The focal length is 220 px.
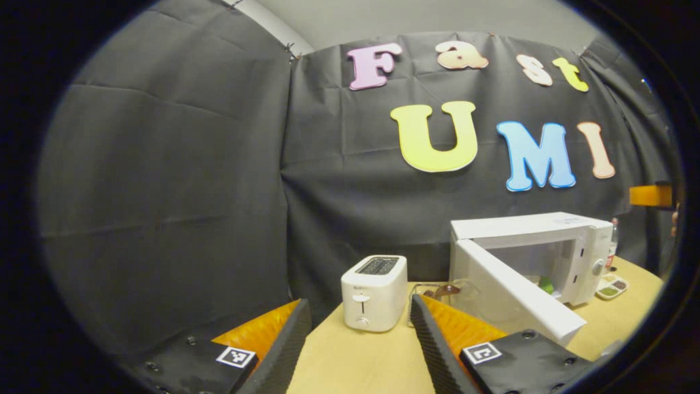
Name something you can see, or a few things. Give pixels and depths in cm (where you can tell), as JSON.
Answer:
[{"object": "white microwave oven", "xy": [553, 239]}, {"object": "white toaster", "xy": [374, 292], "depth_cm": 43.3}]

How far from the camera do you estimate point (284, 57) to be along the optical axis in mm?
971

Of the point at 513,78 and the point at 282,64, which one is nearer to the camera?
the point at 513,78

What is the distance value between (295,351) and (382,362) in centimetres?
37.4

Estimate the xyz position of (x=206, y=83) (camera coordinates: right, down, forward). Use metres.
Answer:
(-0.520, -0.469, 0.551)

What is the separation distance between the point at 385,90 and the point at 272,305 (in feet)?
3.669

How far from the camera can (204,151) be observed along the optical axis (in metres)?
0.568

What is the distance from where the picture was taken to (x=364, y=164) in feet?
2.654

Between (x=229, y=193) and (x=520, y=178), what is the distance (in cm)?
104.7

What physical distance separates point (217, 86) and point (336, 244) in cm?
84.2

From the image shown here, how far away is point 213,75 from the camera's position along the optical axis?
572 millimetres

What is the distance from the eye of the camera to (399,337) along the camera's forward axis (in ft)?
1.322

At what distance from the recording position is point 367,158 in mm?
808

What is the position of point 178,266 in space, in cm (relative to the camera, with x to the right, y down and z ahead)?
(-48.3, 21.5, 43.5)

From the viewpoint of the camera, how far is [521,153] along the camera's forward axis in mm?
633

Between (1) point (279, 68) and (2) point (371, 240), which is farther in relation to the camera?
(1) point (279, 68)

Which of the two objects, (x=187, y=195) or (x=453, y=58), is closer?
(x=187, y=195)

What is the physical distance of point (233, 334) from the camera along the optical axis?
0.080 meters
